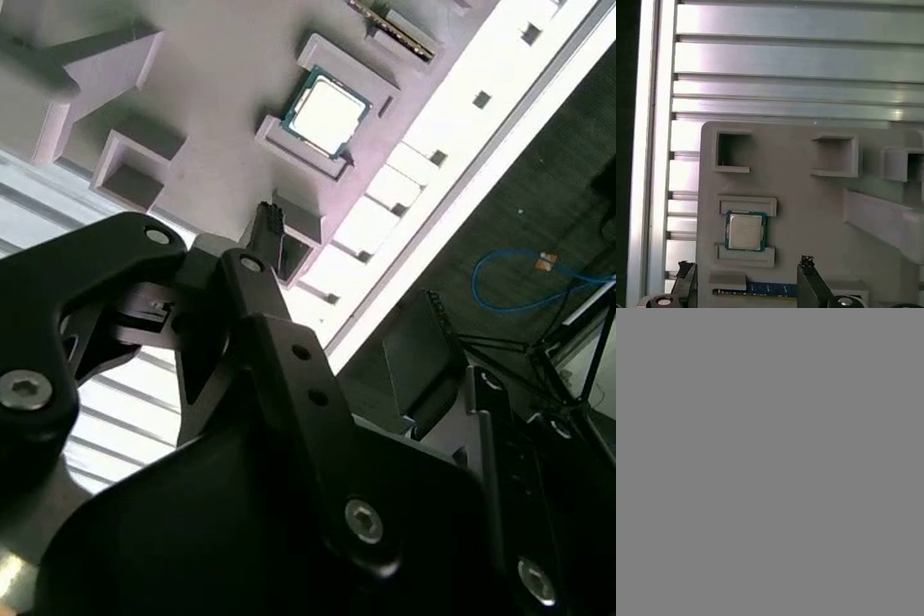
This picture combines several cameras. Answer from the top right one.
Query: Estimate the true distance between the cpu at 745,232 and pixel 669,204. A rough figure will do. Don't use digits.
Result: Three inches
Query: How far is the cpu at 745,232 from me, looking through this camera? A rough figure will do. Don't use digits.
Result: Twelve inches
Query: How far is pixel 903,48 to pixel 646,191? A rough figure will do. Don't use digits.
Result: Twelve inches
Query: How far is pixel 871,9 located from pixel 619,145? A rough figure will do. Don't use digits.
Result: Forty inches
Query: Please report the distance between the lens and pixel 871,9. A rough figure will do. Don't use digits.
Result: Fourteen inches
